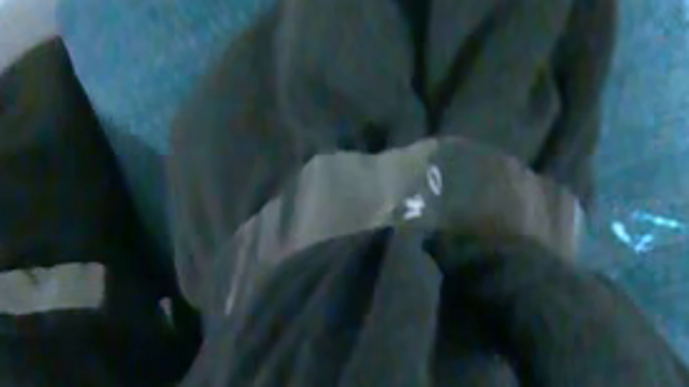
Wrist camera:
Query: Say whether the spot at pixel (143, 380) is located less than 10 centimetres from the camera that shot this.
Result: no
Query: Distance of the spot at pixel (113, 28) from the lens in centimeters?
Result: Roughly 22.4 centimetres from the viewpoint.
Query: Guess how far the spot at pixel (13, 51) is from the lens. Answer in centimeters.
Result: 26.3 centimetres.
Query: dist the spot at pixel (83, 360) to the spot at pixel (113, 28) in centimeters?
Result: Approximately 9.3 centimetres.
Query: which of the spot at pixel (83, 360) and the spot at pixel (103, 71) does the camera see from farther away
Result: The spot at pixel (103, 71) is the more distant one.
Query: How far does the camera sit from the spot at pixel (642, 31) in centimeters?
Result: The depth is 20.4 centimetres.
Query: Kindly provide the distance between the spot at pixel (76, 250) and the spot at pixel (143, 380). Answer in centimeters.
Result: Roughly 3.8 centimetres in a straight line.
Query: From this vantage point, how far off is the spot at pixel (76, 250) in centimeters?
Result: The camera is 19.7 centimetres from the spot at pixel (76, 250).
